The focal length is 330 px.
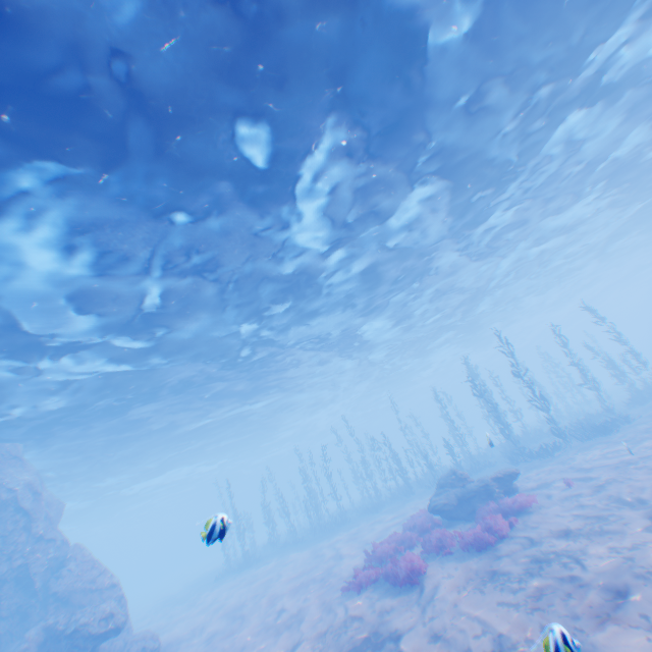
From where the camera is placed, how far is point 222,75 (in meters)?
7.81

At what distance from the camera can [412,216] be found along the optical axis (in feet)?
51.1

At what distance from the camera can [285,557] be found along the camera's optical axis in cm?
2455

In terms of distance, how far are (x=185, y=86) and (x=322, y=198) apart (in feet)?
18.7

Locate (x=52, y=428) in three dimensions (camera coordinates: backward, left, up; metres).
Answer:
(-20.06, 16.83, -6.30)

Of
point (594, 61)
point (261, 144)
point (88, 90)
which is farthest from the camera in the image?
point (594, 61)

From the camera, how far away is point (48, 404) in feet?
57.6

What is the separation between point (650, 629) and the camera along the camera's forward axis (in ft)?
15.9

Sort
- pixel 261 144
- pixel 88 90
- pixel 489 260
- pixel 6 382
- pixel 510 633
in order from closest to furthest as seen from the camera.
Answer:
pixel 510 633 < pixel 88 90 < pixel 261 144 < pixel 6 382 < pixel 489 260

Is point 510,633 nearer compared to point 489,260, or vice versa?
point 510,633

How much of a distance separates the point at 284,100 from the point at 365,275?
35.9 ft

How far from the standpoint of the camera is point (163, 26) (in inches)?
264

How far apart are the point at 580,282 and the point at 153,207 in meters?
49.1

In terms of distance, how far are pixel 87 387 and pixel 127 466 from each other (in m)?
21.2

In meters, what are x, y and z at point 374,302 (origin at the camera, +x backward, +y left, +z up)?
(-22.34, -3.32, 1.64)

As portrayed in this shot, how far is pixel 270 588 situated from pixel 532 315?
156 feet

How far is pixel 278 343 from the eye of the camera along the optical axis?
22.2 m

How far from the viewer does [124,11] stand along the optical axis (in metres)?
6.30

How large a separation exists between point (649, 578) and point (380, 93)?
504 inches

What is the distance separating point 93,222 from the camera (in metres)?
9.72

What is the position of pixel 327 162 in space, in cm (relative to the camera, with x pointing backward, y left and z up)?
(-1109, -5, 556)

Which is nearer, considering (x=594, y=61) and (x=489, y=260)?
(x=594, y=61)

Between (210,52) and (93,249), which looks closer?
(210,52)
